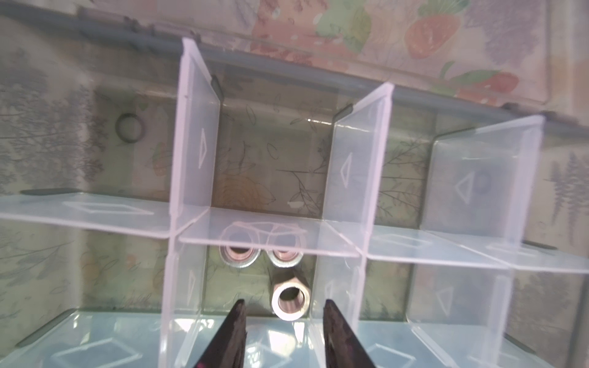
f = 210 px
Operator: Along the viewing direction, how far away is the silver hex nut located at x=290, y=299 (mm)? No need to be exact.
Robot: 134 mm.
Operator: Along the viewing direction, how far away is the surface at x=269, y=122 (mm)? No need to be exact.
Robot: 128 mm.
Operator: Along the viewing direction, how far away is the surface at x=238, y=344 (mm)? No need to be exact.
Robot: 77 mm.
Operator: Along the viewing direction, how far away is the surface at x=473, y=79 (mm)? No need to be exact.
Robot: 146 mm.
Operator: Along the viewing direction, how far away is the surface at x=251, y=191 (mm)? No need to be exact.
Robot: 131 mm.
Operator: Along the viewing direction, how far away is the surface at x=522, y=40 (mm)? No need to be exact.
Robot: 149 mm.
